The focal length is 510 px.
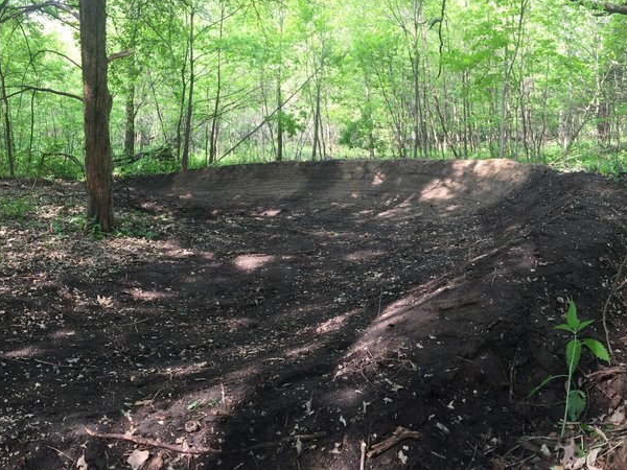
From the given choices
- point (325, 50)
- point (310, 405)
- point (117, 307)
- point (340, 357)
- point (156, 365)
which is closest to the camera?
point (310, 405)

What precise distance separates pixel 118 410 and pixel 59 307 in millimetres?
2616

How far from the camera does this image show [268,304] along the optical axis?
605cm

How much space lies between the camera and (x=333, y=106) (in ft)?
83.2

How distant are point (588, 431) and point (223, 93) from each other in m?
24.4

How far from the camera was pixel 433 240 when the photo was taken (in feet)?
28.6

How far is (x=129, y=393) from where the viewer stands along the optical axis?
370 cm

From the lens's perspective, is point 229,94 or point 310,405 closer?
point 310,405

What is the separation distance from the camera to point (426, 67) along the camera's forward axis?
19789 mm

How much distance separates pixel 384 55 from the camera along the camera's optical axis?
18615 millimetres

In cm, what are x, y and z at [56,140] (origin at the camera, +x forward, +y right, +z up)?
(2312, -1127, 417)

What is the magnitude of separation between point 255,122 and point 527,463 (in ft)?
122

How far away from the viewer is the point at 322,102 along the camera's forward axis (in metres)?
27.1

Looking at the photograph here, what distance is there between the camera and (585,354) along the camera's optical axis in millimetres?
3157

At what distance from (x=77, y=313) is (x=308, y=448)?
12.2ft

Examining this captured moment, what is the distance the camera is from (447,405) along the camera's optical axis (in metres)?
2.77

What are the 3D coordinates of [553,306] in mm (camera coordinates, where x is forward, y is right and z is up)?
(3629, 1774, -529)

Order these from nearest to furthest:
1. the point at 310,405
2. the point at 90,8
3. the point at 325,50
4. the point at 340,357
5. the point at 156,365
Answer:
1. the point at 310,405
2. the point at 340,357
3. the point at 156,365
4. the point at 90,8
5. the point at 325,50

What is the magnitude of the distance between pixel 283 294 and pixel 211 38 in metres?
14.4

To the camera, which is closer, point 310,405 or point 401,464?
point 401,464

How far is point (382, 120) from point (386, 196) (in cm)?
1049

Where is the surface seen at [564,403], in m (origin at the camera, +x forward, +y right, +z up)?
(2.88, 1.48, -0.99)

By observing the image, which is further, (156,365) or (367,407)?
(156,365)
